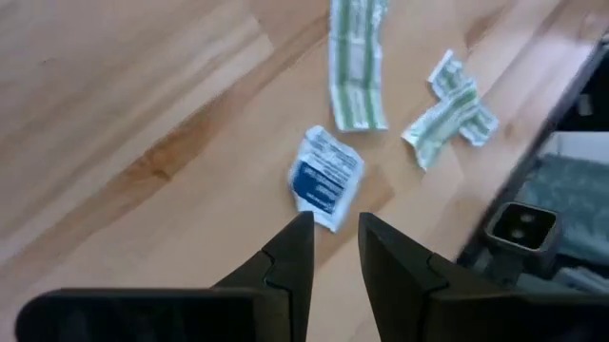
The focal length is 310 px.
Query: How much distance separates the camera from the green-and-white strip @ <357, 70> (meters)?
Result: 0.187 m
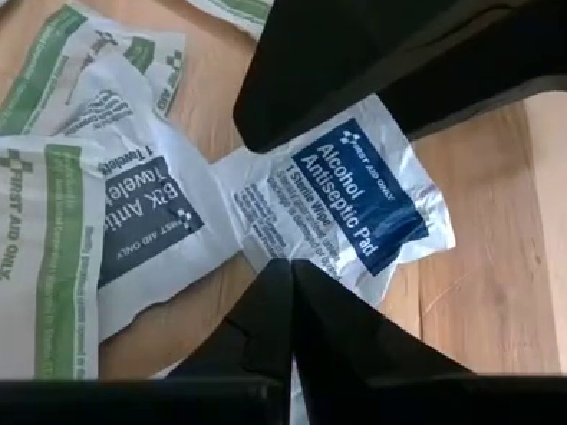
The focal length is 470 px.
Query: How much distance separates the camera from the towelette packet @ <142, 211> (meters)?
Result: 0.106 m
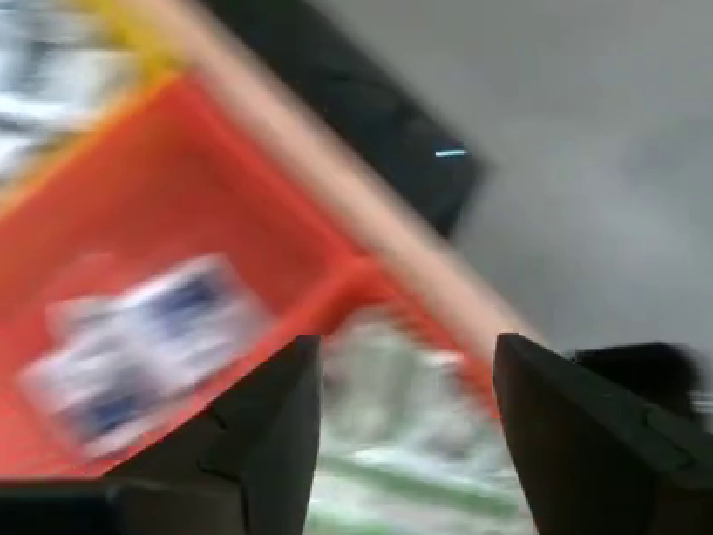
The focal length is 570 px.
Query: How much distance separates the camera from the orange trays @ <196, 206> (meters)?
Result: 0.263 m
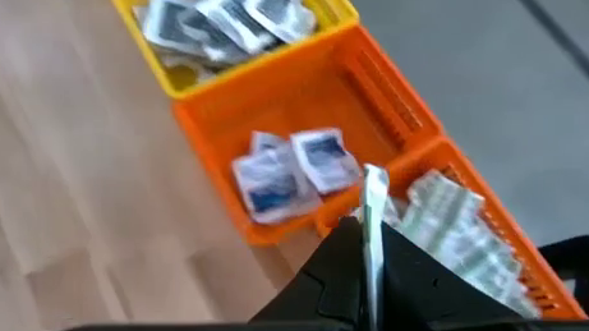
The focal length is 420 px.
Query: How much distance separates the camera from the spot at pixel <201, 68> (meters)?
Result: 0.324 m
